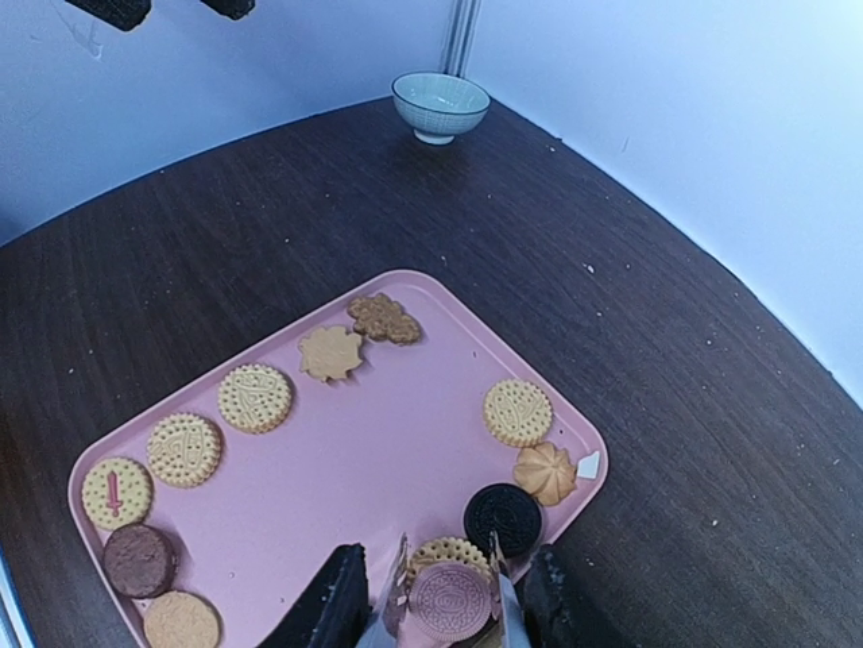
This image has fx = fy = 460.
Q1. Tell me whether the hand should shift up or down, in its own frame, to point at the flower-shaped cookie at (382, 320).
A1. Down.

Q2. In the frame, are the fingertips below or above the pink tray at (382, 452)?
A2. Below.

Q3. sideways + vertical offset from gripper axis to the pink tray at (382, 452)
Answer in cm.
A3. Left: 3.7 cm, then down: 9.8 cm.

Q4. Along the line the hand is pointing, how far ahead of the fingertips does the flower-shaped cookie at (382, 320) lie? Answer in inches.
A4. Around 9.2 in.

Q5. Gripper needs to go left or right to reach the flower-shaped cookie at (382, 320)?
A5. Left.

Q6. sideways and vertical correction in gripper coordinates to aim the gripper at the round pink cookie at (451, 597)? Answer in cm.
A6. Right: 0.5 cm, then down: 13.6 cm.

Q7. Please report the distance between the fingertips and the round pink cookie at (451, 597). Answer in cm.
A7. Around 15.6 cm.

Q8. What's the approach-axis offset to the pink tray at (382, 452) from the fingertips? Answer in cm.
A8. Around 15.6 cm.

